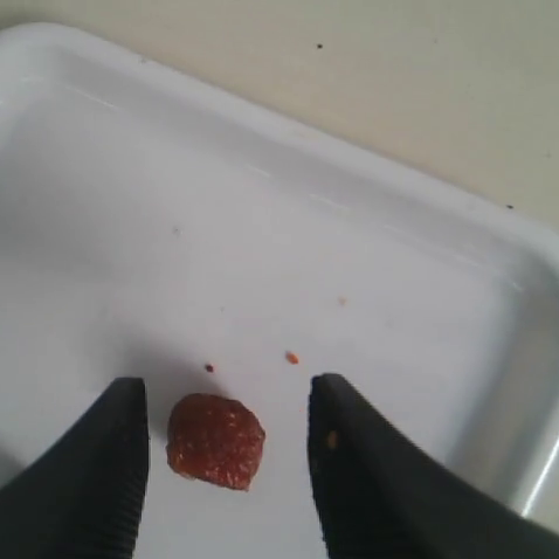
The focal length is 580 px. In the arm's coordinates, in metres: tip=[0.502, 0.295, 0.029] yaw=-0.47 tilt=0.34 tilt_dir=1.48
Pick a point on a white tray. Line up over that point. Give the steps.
White tray: pixel (152, 227)
Spot straight below the gripper: (245, 368)
Offset right in the picture ~ -0.028 m
Offset up in the picture ~ 0.041 m
Picture right, in the arm's axes = (cos(yaw), sin(yaw)) = (cos(-0.47), sin(-0.47)) = (0.892, -0.453)
Picture up, in the arm's axes = (-sin(yaw), cos(yaw)) = (0.453, 0.892)
Move = offset right * picture right + offset up * picture up = -0.028 * (0.892, -0.453) + 0.041 * (0.453, 0.892) = (-0.006, 0.049) m
Target = tip + move = (0.502, 0.295) + (-0.006, 0.049) = (0.496, 0.344) m
Length of the move = sqrt((-0.006)**2 + 0.049**2) = 0.049 m
Lined up before the move (within 0.02 m)? 0.049 >= 0.02, so no
